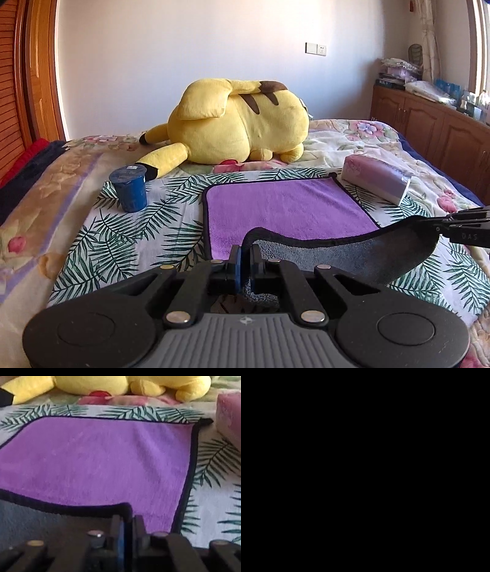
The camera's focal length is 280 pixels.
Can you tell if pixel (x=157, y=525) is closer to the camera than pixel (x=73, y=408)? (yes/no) yes
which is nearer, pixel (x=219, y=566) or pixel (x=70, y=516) pixel (x=219, y=566)
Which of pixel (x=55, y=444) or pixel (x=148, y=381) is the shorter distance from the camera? pixel (x=55, y=444)
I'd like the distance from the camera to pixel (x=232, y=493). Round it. 27 cm
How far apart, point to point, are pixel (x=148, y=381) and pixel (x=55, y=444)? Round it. 25 cm
